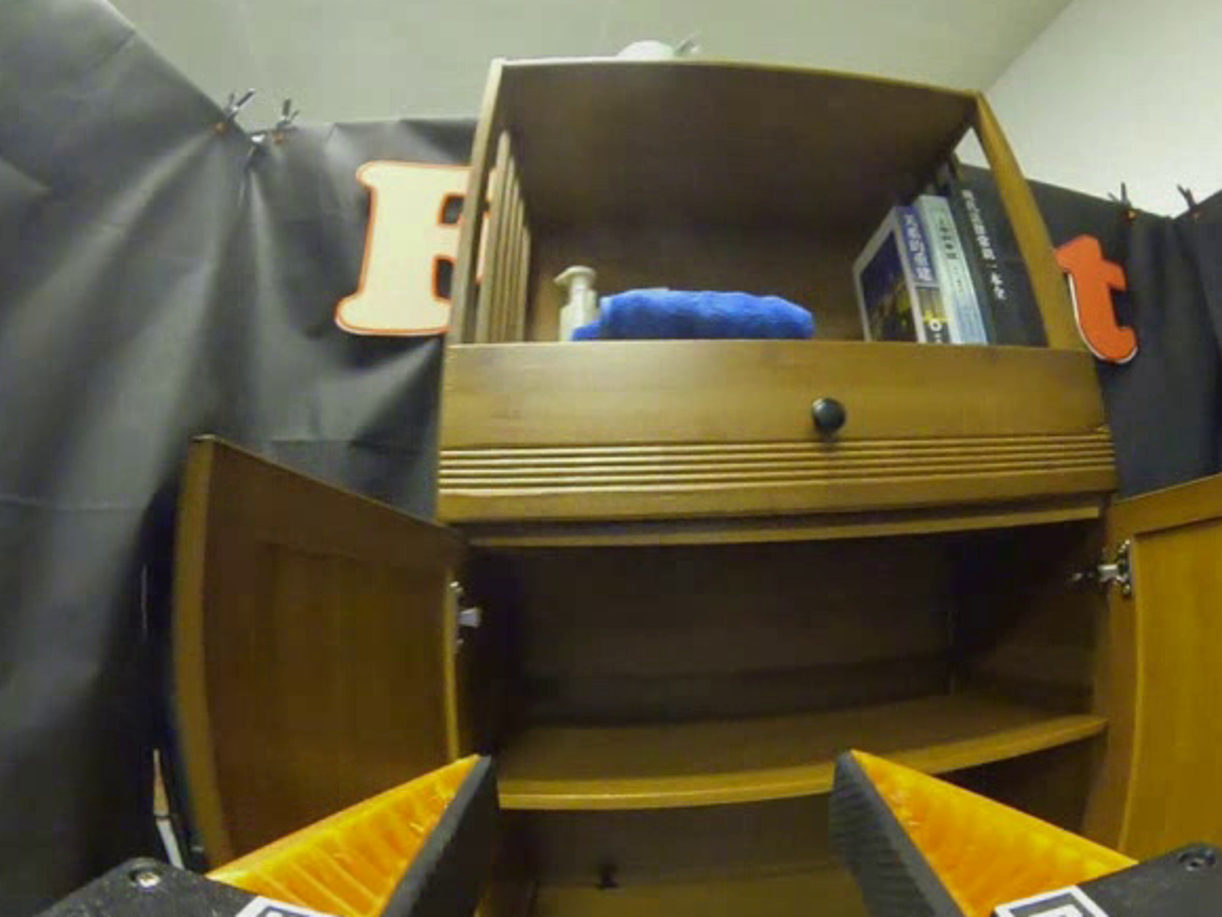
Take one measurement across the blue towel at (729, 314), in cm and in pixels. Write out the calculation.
Physical span ≈ 16.4 cm
Edge pixels: (599, 314), (807, 314)
Span in pixels = 807 − 599 = 208 px
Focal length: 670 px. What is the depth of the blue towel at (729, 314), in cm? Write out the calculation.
Distance from the camera = focal length × physical span ÷ span in pixels = 670 × 16.4 ÷ 208 = 52.8 cm
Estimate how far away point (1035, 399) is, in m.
0.479
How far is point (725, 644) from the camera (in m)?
0.727
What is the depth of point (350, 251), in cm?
81.7
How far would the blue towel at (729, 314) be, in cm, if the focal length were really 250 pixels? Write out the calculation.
Distance from the camera = focal length × physical span ÷ span in pixels = 250 × 16.4 ÷ 208 = 19.7 cm
